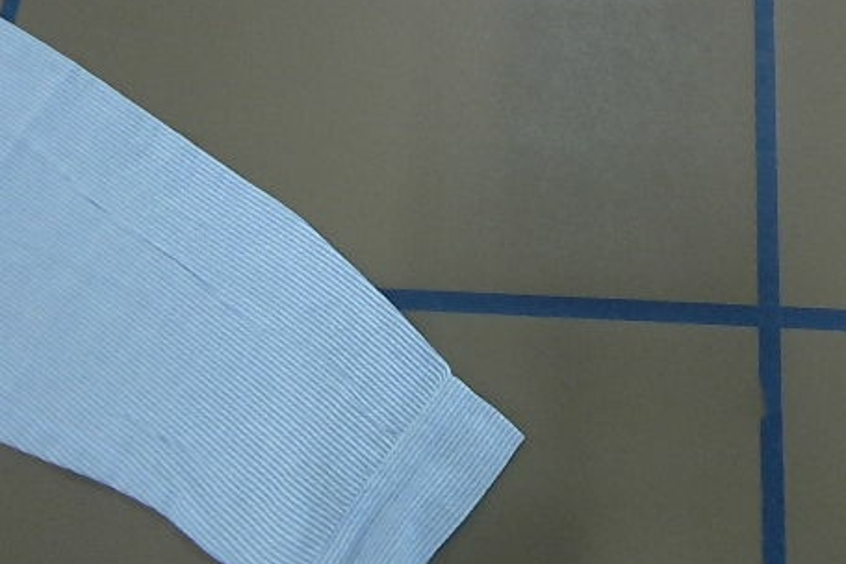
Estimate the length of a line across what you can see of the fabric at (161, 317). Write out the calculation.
Physical size ≈ 15.2 cm
Edges: (62, 466), (250, 185)
Size in pixels = sqrt((250 - 62)^2 + (466 - 185)^2) = 338 px
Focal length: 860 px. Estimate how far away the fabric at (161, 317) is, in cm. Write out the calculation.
Distance from the camera = focal length * physical size / size in pixels = 860 * 15.2 / 338 = 38.7 cm
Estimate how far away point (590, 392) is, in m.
0.387
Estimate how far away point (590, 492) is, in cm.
37.5
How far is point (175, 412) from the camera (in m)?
0.393
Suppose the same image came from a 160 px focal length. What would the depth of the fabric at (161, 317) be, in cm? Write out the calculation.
Distance from the camera = focal length * physical size / size in pixels = 160 * 15.2 / 338 = 7.2 cm
